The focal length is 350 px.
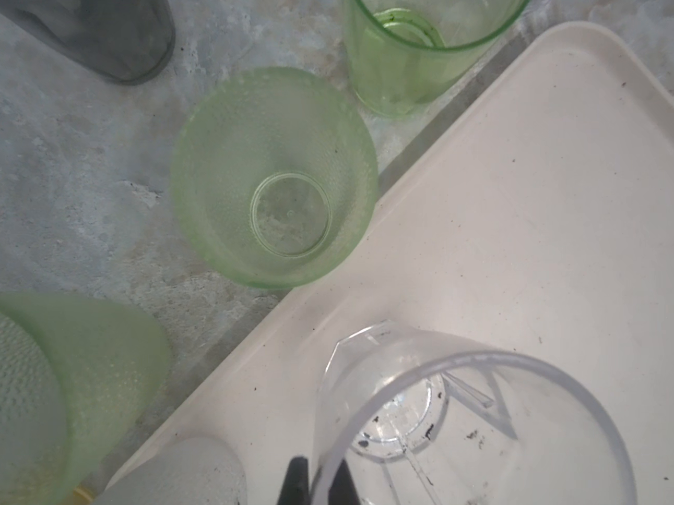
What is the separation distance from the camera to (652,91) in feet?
0.671

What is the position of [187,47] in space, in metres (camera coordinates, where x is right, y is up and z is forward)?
(-0.087, 0.111, 0.208)

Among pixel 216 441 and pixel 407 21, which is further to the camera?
pixel 407 21

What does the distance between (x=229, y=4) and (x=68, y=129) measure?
0.378 feet

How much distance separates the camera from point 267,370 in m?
0.196

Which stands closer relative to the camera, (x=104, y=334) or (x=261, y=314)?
(x=104, y=334)

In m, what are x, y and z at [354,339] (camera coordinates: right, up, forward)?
(0.010, -0.047, 0.195)

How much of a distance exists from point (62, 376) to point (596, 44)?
289mm

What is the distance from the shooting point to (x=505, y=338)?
20.3 centimetres

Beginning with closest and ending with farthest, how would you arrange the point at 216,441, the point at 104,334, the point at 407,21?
the point at 104,334 < the point at 216,441 < the point at 407,21

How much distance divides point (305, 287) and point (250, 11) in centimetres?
15.4

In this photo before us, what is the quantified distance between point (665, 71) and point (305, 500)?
0.944ft

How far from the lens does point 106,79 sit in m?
0.204

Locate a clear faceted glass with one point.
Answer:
(471, 442)

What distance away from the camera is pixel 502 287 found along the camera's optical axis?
0.671ft

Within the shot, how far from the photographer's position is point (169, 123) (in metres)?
0.205

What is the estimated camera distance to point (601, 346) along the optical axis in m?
0.205

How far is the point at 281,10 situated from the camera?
0.212 metres

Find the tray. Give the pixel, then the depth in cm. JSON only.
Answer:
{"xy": [591, 214], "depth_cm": 20.9}
